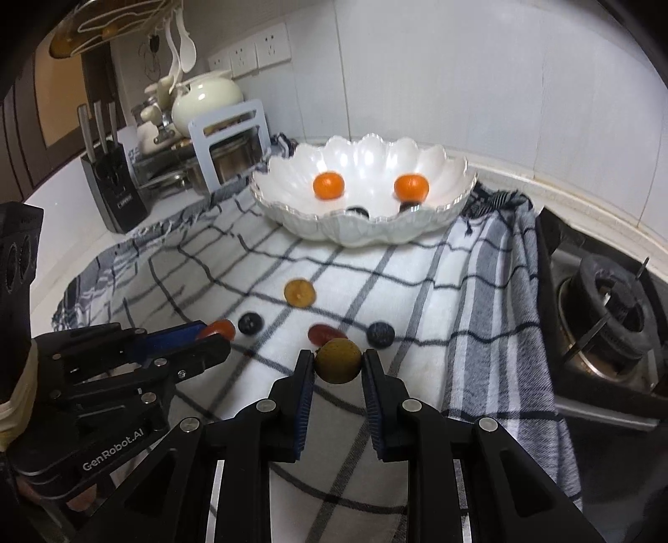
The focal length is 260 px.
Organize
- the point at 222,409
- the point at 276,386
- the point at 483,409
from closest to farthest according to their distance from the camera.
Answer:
the point at 276,386 → the point at 483,409 → the point at 222,409

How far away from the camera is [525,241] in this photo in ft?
0.65

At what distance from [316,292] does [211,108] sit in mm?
428

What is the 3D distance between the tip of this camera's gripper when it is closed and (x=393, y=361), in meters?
0.07

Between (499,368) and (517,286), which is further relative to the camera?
(517,286)

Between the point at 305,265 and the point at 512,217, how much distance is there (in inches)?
10.55

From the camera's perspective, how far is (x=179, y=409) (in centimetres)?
16.3

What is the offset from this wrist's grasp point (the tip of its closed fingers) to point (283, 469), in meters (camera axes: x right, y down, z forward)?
(-0.036, 0.080, 0.003)

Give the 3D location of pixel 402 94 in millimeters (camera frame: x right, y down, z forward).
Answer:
(106, -317, 328)

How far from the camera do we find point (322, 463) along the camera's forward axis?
134 mm

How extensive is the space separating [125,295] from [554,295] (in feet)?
1.57

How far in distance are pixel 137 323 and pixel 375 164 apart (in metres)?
0.42

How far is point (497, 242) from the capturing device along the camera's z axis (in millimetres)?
249

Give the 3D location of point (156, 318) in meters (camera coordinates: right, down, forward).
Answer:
(-0.204, 0.036, 0.236)

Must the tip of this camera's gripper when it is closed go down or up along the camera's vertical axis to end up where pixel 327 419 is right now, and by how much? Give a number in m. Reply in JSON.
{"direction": "down", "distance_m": 0.052}

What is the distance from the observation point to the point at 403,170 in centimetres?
37.4

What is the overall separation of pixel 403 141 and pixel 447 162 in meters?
0.10

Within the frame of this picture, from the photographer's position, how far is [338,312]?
0.721 feet

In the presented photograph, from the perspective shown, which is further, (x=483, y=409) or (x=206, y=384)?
(x=206, y=384)

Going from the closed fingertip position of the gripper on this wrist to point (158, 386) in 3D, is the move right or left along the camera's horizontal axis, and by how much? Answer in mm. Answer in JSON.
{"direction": "left", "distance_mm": 79}

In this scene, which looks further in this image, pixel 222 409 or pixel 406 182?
pixel 406 182

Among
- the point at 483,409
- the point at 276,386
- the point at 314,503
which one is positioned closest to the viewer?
the point at 276,386

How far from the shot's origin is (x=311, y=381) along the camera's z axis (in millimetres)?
104

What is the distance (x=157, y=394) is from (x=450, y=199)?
338 mm

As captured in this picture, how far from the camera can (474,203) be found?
1.007 ft

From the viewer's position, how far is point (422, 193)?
0.30 m

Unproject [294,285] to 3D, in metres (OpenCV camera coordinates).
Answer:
(-0.037, -0.001, 0.218)
